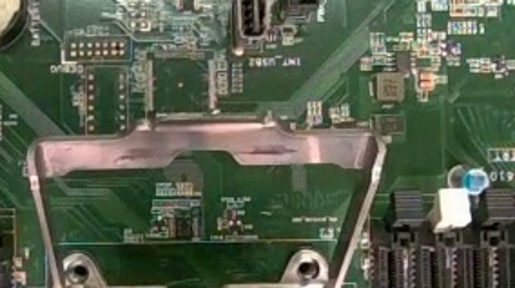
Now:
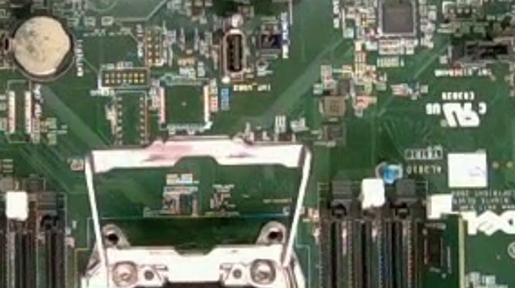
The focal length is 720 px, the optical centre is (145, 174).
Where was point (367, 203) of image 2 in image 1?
[443, 223]
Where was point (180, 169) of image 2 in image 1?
[175, 175]
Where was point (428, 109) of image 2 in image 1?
out of view
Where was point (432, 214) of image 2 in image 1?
out of view
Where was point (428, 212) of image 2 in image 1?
out of view
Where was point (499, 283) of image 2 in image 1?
out of view
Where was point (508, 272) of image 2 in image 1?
out of view
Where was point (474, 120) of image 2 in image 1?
out of view
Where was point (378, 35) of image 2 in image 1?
out of view
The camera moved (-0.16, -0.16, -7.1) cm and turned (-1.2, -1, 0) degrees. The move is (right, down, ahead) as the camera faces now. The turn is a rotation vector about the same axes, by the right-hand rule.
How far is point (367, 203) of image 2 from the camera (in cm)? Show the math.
Match in image 1: (443, 223)
Lens distortion: small
Corrected for the turn = (443, 223) rotated by (1.2, 1, 0) degrees = (457, 208)
Shift in x = 457 - 367 = 90 px
Pixels from centre = 457 - 145 = 312 px
Depth = (focal length · move right - pixels from centre · move ahead) / shift = (720 · (-0.16) - 312 · (-7.1)) / 90 = (-115.2 - (-2215.2)) / 90 = 2100 / 90 = 23.3 cm
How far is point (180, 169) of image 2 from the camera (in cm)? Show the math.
Match in image 1: (175, 175)
Lens distortion: small
Corrected for the turn = (175, 175) rotated by (1.2, 1, 0) degrees = (188, 160)
Shift in y = 160 - 169 = -9 px, too small to triangulate
Depth by eye ≈ 24.8 cm
